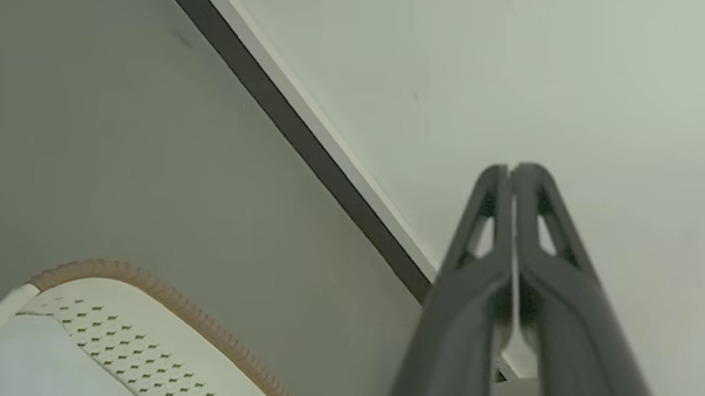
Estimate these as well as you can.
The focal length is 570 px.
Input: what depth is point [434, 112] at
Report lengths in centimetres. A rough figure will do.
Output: I'd estimate 73 cm.
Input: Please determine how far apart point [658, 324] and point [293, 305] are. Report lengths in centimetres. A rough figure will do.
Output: I get 56 cm.
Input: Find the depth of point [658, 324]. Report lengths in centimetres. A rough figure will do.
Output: 84 cm or so.
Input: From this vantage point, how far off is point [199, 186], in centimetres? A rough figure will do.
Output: Roughly 70 cm.
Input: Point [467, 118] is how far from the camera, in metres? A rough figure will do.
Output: 0.72 m or so.
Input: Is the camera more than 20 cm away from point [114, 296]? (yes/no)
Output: yes
